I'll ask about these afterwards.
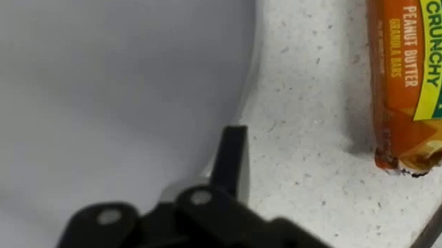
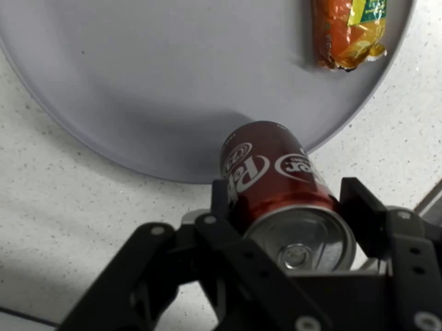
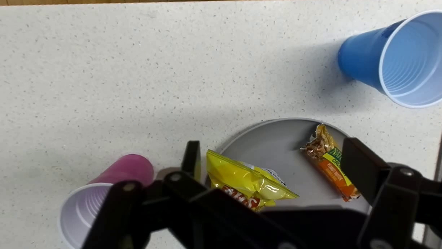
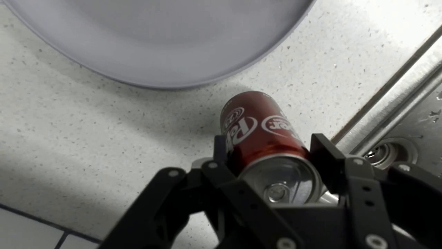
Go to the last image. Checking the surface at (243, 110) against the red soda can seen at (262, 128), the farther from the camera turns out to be the surface at (243, 110).
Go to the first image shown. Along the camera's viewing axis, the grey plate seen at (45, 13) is 9.4 inches out.
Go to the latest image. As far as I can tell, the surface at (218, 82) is 9.3 inches from the camera.
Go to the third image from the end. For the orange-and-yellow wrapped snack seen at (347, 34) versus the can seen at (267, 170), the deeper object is the orange-and-yellow wrapped snack.
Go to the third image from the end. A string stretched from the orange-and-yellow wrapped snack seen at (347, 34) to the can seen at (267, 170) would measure 4.4 inches.
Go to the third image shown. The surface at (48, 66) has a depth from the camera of 13.2 inches.
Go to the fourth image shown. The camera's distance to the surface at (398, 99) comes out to 10.0 inches.
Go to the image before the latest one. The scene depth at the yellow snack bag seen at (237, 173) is 13.0 inches.
